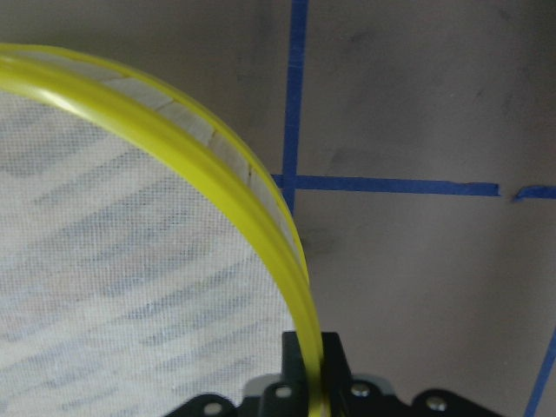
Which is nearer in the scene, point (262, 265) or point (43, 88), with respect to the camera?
point (43, 88)

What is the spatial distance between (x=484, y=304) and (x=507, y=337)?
42 mm

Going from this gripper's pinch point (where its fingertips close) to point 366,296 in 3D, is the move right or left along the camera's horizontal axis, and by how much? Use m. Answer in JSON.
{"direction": "right", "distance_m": 0.055}

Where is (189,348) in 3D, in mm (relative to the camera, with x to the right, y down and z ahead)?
(-39, 59, 166)

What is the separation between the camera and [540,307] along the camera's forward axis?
1.075 feet

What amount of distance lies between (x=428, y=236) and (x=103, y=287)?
0.231 meters

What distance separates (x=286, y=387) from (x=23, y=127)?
118 millimetres

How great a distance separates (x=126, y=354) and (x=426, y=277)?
230 mm

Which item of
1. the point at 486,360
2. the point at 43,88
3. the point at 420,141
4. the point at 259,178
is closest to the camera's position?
the point at 43,88

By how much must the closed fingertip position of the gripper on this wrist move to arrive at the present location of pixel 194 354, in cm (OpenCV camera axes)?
(-4.8, 0.2, 0.8)

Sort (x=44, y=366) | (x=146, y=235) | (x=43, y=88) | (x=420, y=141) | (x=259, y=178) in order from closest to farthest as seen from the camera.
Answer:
(x=43, y=88) < (x=259, y=178) < (x=146, y=235) < (x=44, y=366) < (x=420, y=141)

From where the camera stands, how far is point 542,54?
0.856 feet

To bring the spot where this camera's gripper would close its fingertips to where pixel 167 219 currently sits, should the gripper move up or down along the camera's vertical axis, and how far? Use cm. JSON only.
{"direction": "up", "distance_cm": 5.5}

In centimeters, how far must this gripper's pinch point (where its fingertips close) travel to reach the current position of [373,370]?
21.1

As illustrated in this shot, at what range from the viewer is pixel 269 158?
0.277 meters

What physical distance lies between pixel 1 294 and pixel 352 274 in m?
0.226

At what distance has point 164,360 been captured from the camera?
0.169 metres

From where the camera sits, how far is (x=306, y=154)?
27.7 centimetres

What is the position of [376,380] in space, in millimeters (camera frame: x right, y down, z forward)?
(28, 52, 118)

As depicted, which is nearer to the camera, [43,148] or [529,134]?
[43,148]

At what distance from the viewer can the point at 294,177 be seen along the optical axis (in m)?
0.283

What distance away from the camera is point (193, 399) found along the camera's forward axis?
0.109 m

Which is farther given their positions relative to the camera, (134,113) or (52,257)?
(52,257)

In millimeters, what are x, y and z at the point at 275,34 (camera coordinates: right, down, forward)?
(-5, -107, 251)

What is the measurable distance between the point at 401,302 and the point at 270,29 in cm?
22.5

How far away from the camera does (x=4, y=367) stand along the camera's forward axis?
6.64 inches

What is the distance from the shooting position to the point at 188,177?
102mm
